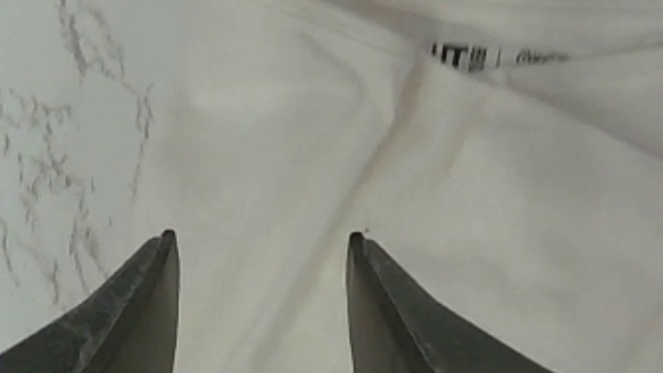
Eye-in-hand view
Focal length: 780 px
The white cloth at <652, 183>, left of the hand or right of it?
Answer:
right
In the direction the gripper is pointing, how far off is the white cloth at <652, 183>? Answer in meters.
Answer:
~0.063m
